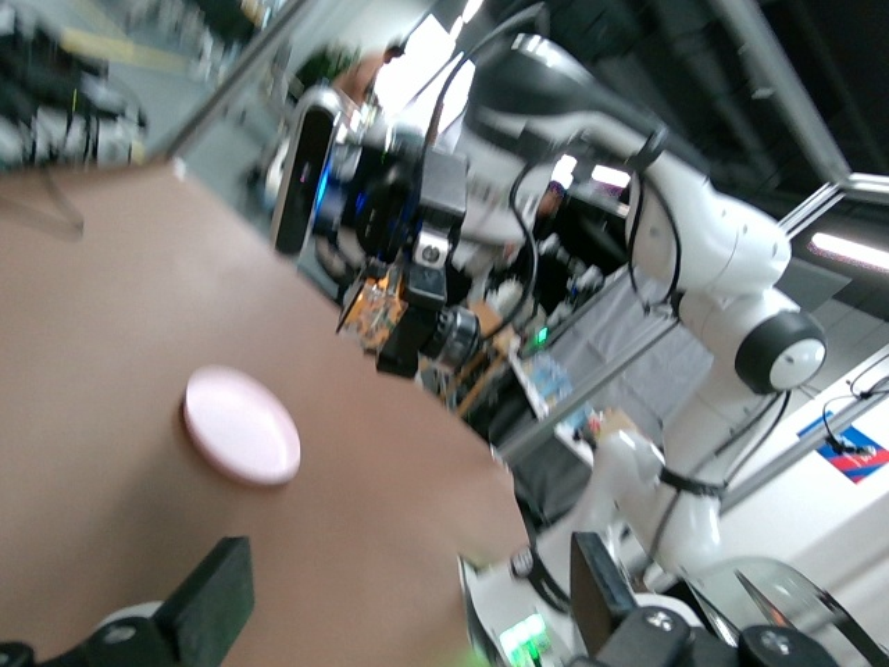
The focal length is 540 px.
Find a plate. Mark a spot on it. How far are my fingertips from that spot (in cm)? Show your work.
Where the fingertips would meet: at (415, 543), depth ~ 16.4 cm
Plate: at (239, 424), depth ~ 74.3 cm
Ahead = object depth - fingertip depth = 74.3 - 16.4 = 57.9 cm
Right of the fingertips ~ -27.9 cm
Down from the fingertips ~ 5.5 cm
Total distance = sqrt(ahead**2 + right**2 + down**2) = sqrt(57.9**2 + (-27.9)**2 + 5.5**2) = 64.5 cm
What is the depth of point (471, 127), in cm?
46.1
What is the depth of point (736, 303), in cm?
62.5
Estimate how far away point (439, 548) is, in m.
0.965
